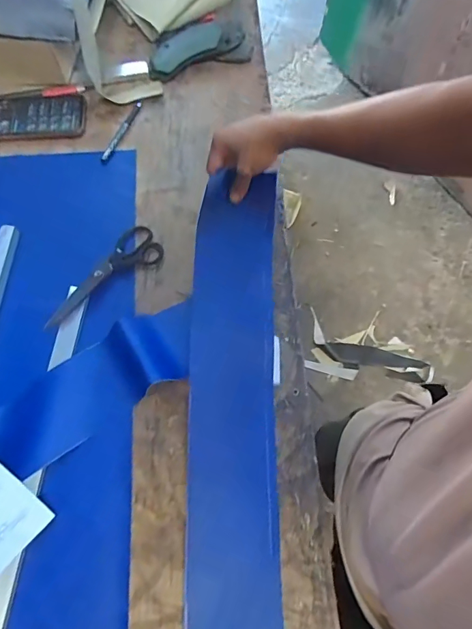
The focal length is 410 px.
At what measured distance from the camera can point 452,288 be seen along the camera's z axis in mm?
1569

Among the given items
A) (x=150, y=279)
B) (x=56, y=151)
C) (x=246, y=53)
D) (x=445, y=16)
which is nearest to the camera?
(x=150, y=279)

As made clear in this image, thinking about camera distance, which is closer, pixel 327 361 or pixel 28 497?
pixel 28 497

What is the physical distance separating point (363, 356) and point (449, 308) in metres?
0.393

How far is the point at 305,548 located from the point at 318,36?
225.6cm

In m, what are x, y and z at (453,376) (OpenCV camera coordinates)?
(0.773, 0.221, 1.447)

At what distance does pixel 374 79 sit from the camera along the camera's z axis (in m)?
1.754

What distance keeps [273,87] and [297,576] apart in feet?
6.394

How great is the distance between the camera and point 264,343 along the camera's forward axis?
0.564 metres

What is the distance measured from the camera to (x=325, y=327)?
4.950 ft

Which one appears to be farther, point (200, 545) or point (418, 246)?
point (418, 246)

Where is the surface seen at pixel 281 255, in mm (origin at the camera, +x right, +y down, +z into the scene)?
(69, -90, 623)

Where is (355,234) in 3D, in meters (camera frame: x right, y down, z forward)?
(0.476, -0.319, 1.623)

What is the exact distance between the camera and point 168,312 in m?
0.585

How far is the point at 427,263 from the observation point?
159.1cm

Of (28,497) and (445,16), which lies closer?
(28,497)

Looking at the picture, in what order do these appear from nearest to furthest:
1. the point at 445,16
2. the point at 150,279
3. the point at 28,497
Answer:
the point at 28,497 < the point at 150,279 < the point at 445,16

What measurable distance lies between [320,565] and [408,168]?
46.6cm

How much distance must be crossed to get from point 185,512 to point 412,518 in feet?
0.936

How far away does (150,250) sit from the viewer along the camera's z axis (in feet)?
1.982

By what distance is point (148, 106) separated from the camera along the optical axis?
698 mm

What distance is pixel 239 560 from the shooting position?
0.508 metres

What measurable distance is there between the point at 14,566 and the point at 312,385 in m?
1.105
